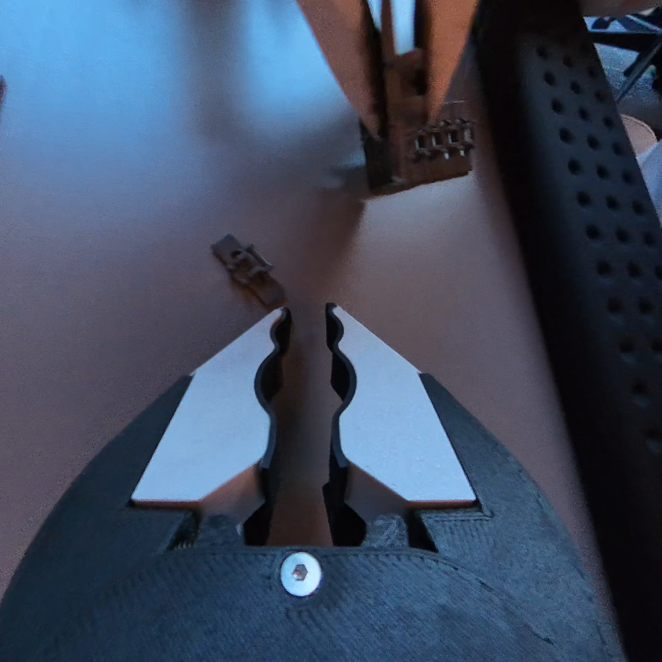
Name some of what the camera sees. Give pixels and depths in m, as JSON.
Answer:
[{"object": "grey desk", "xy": [127, 156], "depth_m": 0.152}]

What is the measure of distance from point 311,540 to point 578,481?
141mm

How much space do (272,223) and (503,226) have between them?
14.0 centimetres

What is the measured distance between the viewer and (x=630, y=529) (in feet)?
0.527

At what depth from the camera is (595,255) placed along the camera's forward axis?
0.635ft

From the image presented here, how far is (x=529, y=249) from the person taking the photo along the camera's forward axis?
0.675 ft

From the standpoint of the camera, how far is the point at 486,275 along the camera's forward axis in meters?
0.198

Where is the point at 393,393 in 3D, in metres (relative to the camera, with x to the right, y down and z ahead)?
(0.016, 0.017, 0.089)

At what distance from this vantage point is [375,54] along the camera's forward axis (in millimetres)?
87

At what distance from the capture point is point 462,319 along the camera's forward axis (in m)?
0.185

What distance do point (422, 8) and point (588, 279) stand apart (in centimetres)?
16.4

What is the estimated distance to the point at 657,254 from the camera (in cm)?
21.2

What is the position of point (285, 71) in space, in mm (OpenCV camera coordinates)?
(-28, -148, 195)

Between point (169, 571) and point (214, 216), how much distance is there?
14.6 centimetres

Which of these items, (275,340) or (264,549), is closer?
(264,549)

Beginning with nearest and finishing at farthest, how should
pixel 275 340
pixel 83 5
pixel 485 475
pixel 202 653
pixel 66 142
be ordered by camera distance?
pixel 202 653 → pixel 485 475 → pixel 275 340 → pixel 66 142 → pixel 83 5

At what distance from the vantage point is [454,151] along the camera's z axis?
0.143m
